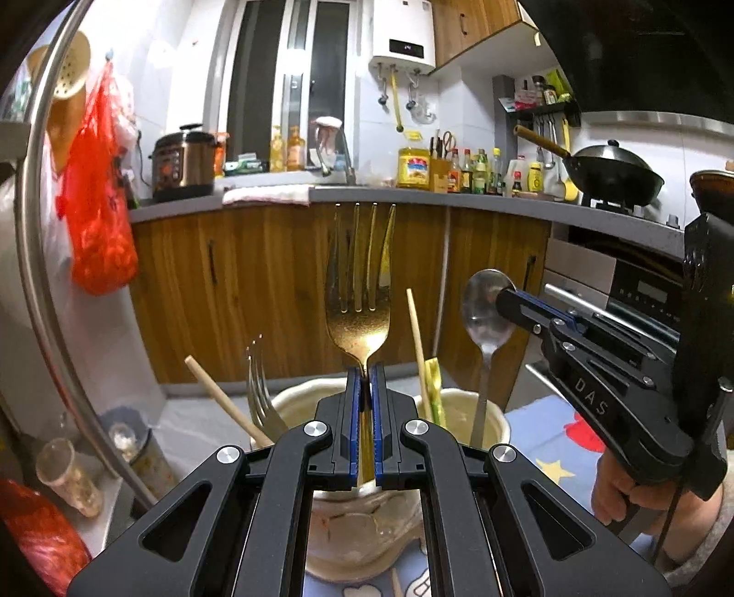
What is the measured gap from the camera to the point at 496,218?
72.6cm

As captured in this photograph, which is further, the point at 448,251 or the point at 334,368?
the point at 334,368

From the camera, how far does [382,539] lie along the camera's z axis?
11.4 cm

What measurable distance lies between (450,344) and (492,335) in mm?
921

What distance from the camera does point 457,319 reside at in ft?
3.259

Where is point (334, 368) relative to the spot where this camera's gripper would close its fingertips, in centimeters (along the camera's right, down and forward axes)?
(-13.1, 22.3, 96.8)

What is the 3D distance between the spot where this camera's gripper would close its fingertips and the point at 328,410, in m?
0.042

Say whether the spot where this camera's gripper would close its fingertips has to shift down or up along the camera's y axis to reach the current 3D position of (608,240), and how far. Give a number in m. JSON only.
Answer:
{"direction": "up", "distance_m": 0.167}

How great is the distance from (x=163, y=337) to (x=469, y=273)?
112.5 centimetres

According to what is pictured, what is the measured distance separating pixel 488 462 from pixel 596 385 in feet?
0.187

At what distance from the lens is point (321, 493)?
0.318ft

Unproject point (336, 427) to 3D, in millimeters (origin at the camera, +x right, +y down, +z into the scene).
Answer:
(-10, 39, 83)

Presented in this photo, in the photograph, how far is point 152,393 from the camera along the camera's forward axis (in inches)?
33.27

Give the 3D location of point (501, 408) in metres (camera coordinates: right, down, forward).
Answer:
(0.407, 0.317, 0.753)

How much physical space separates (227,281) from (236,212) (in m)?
0.229

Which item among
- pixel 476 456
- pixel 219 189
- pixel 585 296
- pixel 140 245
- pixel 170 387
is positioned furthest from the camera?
pixel 219 189

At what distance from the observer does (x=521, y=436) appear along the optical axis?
28.1 cm

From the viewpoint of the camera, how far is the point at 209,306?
869 millimetres

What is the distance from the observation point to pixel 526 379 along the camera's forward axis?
645 millimetres

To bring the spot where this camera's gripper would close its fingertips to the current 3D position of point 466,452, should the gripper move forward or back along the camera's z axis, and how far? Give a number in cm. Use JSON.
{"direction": "back", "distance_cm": 5.7}

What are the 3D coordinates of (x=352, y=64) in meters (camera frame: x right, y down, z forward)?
(-0.094, -1.423, 1.241)

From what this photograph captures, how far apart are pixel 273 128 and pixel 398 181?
752mm

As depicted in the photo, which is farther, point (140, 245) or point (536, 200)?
point (140, 245)

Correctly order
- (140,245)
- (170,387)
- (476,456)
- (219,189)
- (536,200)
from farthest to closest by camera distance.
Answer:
(219,189), (170,387), (140,245), (536,200), (476,456)

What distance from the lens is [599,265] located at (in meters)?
0.424

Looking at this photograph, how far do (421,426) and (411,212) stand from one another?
3.105 feet

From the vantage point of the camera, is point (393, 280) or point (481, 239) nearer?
point (481, 239)
